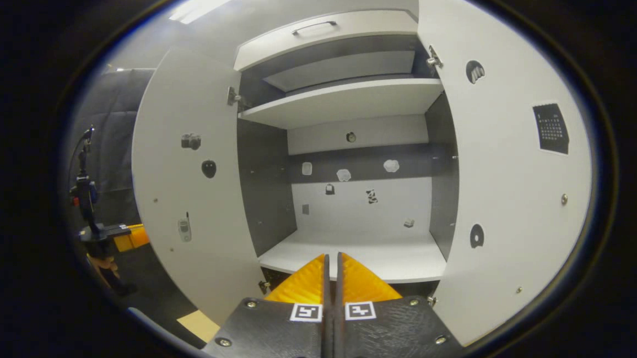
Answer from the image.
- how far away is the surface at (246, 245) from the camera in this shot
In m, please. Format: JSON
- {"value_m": 0.411}
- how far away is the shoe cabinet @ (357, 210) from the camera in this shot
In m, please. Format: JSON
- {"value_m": 0.603}
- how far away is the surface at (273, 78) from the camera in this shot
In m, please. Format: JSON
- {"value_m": 0.504}
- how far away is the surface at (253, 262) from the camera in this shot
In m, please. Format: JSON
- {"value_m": 0.420}
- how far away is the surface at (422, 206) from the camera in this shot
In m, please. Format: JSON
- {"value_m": 0.521}
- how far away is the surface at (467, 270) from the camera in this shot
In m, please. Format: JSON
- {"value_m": 0.160}
